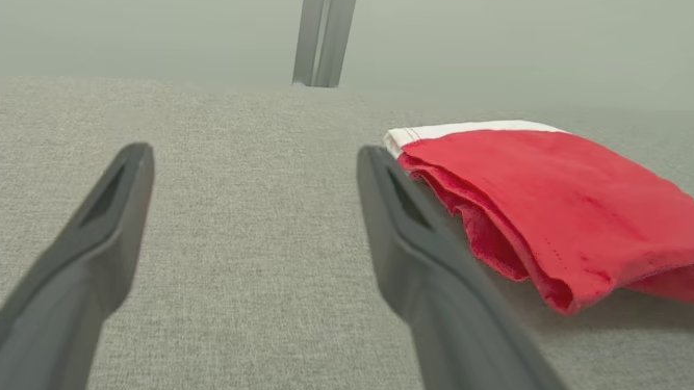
**Question:** camera to pixel <451, 274> distance pls
Use inches. Round it. Number only.
**Answer:** 3

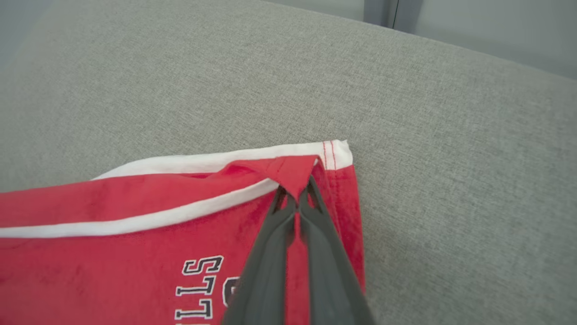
**Question:** camera to pixel <62, 170> distance pls
Use inches. Round it. Number only.
**Answer:** 8

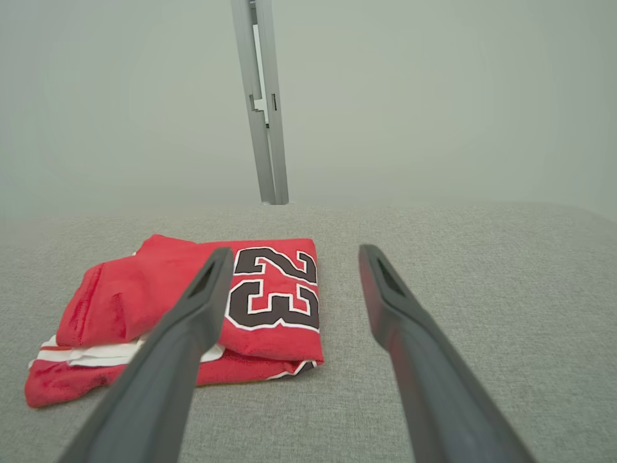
**Question:** camera to pixel <460, 157> distance pls
Use inches. Round it. Number only.
**Answer:** 29

